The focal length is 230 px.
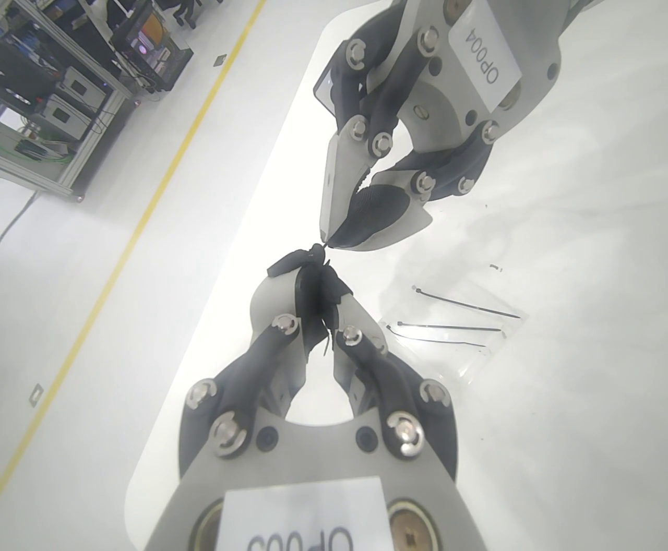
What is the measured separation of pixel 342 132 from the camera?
0.313 feet

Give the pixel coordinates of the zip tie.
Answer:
[313,253]

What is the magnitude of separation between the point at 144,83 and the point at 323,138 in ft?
9.879

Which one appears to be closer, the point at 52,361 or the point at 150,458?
the point at 150,458

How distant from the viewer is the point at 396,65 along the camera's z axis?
0.087m

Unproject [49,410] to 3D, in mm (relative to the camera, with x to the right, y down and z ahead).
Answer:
(-1818, 913, 1553)

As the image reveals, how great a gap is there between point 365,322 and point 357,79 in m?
0.099

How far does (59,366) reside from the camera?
1.657 meters

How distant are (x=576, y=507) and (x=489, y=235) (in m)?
0.244

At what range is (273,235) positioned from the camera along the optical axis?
15.52 inches

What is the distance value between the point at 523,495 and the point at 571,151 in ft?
1.146

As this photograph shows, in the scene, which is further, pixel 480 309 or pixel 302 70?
pixel 302 70

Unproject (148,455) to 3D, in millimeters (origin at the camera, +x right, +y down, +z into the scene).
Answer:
(-270, 283, 363)

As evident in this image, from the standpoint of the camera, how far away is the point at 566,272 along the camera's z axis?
0.757ft

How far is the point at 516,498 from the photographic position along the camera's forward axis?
197 millimetres

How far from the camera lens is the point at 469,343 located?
0.243 metres

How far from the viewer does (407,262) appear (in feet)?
0.963

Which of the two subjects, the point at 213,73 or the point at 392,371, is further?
the point at 213,73
